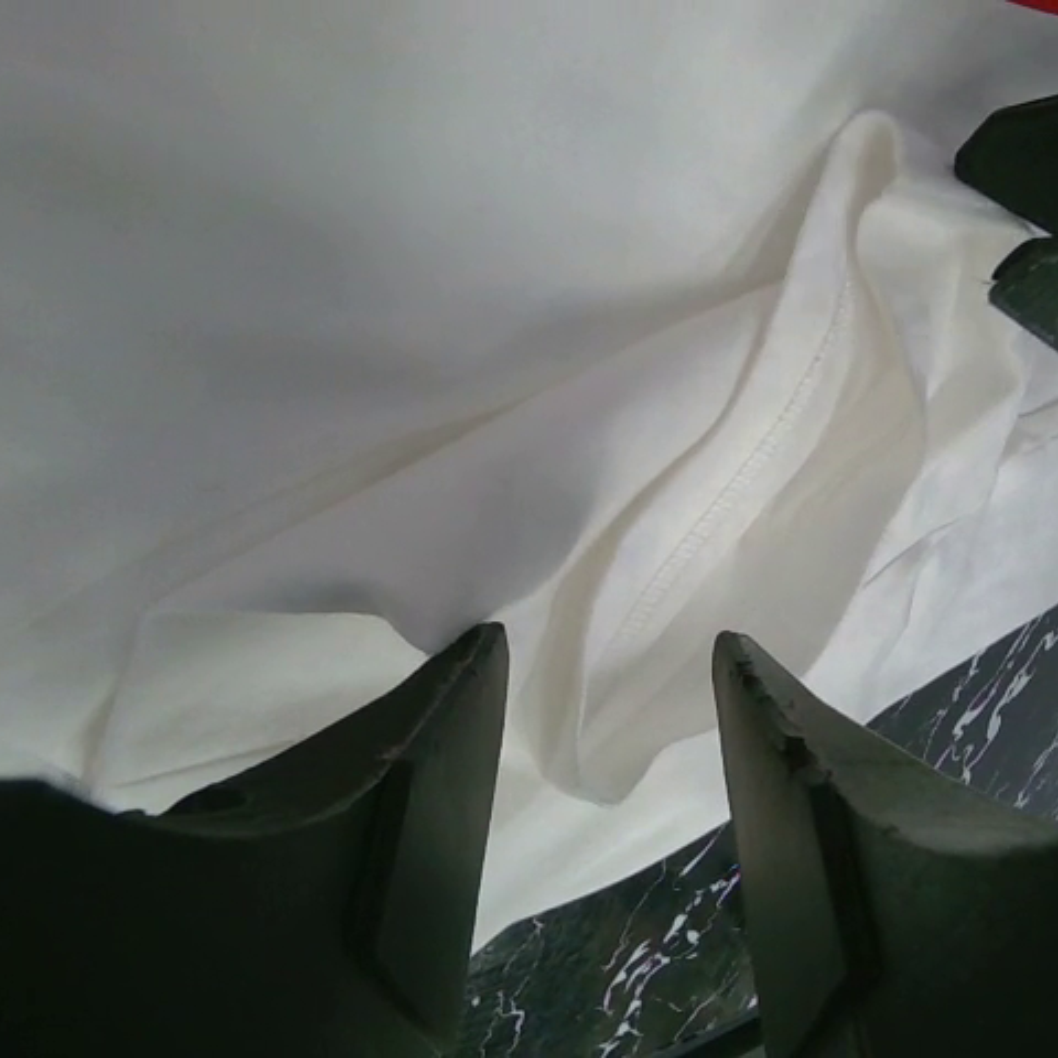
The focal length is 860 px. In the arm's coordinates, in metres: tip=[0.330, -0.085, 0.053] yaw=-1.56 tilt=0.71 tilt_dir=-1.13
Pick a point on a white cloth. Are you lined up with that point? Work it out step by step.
White cloth: pixel (355, 329)
Where the gripper would land if lowered vertically: (534, 581)
Gap right in the image ≈ -0.023 m
Gap up in the image ≈ 0.052 m
Image right, in the arm's axes = (cos(yaw), sin(yaw)) = (cos(-1.56), sin(-1.56)) = (0.011, -1.000)
Image up, in the arm's axes = (-sin(yaw), cos(yaw)) = (1.000, 0.011)
Move = gap right × image right + gap up × image up = -0.023 × (0.011, -1.000) + 0.052 × (1.000, 0.011) = (0.052, 0.024) m
Target = tip + move = (0.330, -0.085) + (0.052, 0.024) = (0.382, -0.061) m
Distance to move = √(0.052² + 0.024²) = 0.057 m
Lined up (within 0.02 m)? 0.057 ≥ 0.02, so no
